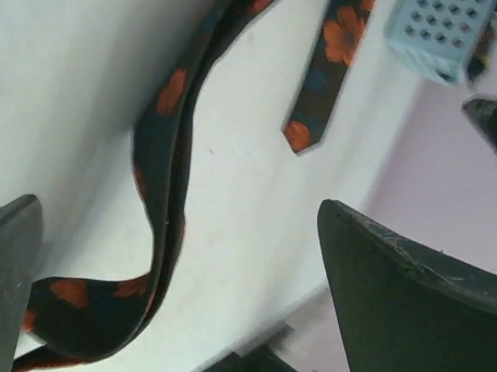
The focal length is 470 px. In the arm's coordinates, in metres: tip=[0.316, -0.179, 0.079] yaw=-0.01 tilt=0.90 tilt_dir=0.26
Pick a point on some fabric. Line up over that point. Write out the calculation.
Fabric: at (90, 315)
Spot straight below the gripper: (33, 123)
Offset right in the picture: about -0.016 m, ignoring height (the point only appears right of the landing spot because of the viewpoint)
Offset up in the picture: about -0.082 m
Picture right, in the arm's axes = (cos(yaw), sin(yaw)) = (cos(-0.01), sin(-0.01)) = (1.000, -0.010)
Picture up, in the arm's axes = (-sin(yaw), cos(yaw)) = (0.010, 1.000)
Move = offset right * picture right + offset up * picture up = -0.016 * (1.000, -0.010) + (-0.082) * (0.010, 1.000) = (-0.017, -0.082) m
Goal = tip + move = (0.316, -0.179) + (-0.017, -0.082) = (0.299, -0.261) m
Distance to move = sqrt((-0.017)^2 + (-0.082)^2) = 0.084 m
Lined up before the move (within 0.02 m)? 0.084 >= 0.02, so no
